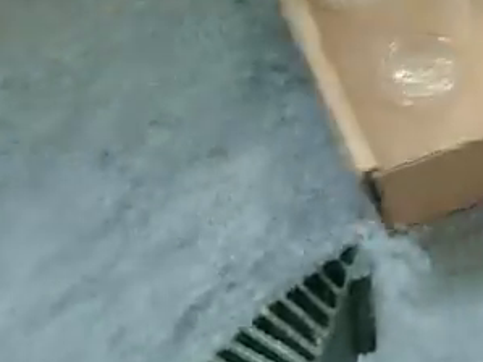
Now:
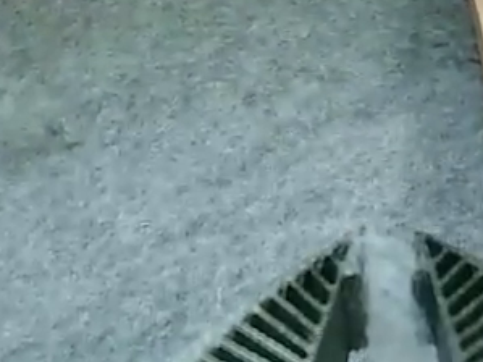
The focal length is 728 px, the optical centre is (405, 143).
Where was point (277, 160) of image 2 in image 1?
[138, 216]
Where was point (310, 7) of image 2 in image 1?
[150, 57]
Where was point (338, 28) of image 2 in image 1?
[180, 73]
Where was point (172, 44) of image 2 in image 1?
[14, 122]
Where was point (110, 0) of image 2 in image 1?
out of view
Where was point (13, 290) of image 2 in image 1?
out of view
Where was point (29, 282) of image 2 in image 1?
out of view
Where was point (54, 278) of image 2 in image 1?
out of view
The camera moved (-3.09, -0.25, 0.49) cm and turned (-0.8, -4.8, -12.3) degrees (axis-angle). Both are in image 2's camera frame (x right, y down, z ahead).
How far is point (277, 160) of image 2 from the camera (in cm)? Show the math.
In image 1: (138, 216)
Lens distortion: small
Corrected for the turn = (138, 216) rotated by (0.8, 4.8, 12.3) degrees = (197, 153)
Disparity in x = 197 - 277 = -80 px
Pixels from centre = 197 - 405 = -208 px
Depth = (focal length · move right - pixels from centre · move ahead) / disparity = (728 · (-3.09) - (-208) · 0.49) / (-80) = (-2249.52 - (-101.92)) / (-80) = -2147.6 / (-80) = 26.8 cm
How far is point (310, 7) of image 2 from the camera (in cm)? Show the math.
In image 1: (150, 57)
Lens distortion: small
Corrected for the turn = (150, 57) rotated by (0.8, 4.8, 12.3) degrees = (240, 4)
Disparity in x = 240 - 310 = -70 px
Pixels from centre = 240 - 405 = -165 px
Depth = (focal length · move right - pixels from centre · move ahead) / disparity = (728 · (-3.09) - (-165) · 0.49) / (-70) = (-2249.52 - (-80.85)) / (-70) = -2168.67 / (-70) = 31.0 cm
